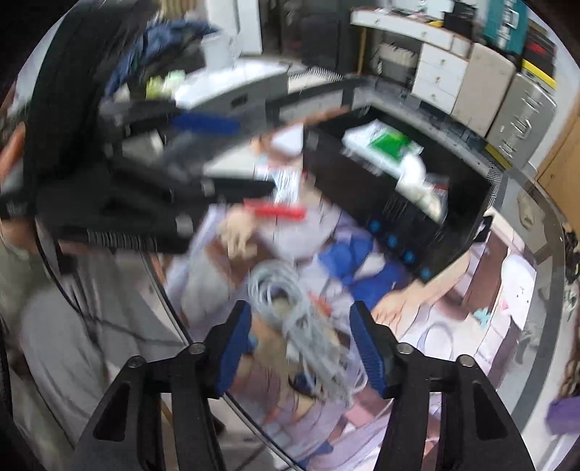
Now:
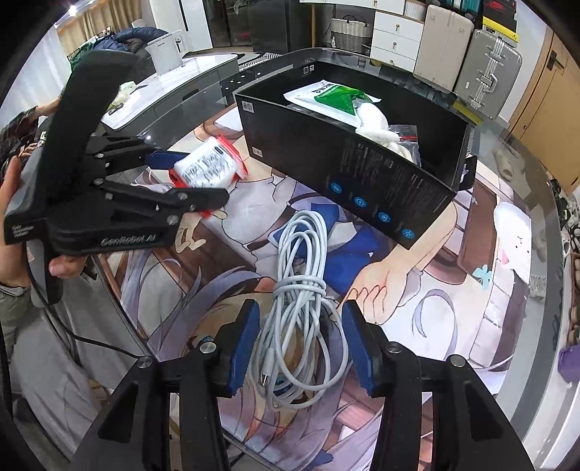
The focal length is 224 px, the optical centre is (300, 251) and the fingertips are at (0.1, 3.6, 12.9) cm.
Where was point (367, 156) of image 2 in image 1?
[407, 204]
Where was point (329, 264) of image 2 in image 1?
[359, 288]
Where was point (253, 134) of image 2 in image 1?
[311, 165]
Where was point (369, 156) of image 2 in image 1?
[408, 204]
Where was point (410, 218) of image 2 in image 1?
[430, 261]
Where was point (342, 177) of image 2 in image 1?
[382, 218]
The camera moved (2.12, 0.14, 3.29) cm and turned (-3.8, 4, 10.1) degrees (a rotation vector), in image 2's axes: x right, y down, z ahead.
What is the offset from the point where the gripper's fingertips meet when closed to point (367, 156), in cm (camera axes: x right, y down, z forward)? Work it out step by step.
Match in image 1: (407, 204)
Lens distortion: too large to triangulate
Estimated depth ≈ 12.1 cm
Right of the camera ≈ 4.0 cm
Down from the camera ≈ -5.7 cm
From the fingertips = (right, down, depth) - fingertips = (4.0, -5.7, 12.1) - (0.1, 3.6, 12.9) = (3.9, -9.3, -0.8) cm
Between the fingers? no
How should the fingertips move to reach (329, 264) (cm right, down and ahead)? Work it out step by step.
Match in image 1: (359, 288)
Lens distortion: too large to triangulate
Estimated depth ≈ 16.0 cm
Right of the camera = (x - centre x) · depth / focal length = (329 - 300) · 16.0 / 224 = 2.1 cm
Down from the camera = (y - centre y) · depth / focal length = (264 - 251) · 16.0 / 224 = 0.9 cm
From the fingertips = (right, down, depth) - fingertips = (2.1, 0.9, 16.0) - (0.1, 3.6, 12.9) = (2.0, -2.7, 3.1) cm
Between the fingers? no
